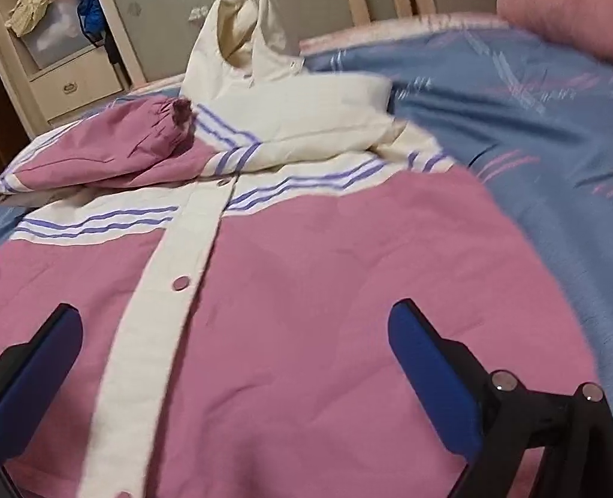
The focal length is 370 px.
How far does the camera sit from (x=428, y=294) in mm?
205

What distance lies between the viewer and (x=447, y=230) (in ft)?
0.79

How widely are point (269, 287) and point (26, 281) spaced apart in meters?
0.26

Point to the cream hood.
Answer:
[243, 26]

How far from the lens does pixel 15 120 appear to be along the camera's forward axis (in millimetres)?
1752

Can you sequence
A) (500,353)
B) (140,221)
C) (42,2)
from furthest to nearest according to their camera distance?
(42,2) > (140,221) > (500,353)

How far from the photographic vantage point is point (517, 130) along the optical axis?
343 mm

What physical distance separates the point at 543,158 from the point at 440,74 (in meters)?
0.29

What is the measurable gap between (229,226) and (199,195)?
8.7 centimetres

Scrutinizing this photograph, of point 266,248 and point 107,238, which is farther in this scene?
point 107,238

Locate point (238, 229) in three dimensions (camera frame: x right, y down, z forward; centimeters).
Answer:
(-5.6, -1.6, 30.2)

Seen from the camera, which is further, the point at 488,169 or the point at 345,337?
the point at 488,169

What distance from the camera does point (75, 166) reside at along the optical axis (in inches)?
15.31

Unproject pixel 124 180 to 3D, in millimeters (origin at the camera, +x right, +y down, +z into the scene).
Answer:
(-226, -83, 417)

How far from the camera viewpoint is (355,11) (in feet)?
3.11

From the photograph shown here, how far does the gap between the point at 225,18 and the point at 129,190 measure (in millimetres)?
412

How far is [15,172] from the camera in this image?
1.223ft

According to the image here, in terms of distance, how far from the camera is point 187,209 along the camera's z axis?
354mm
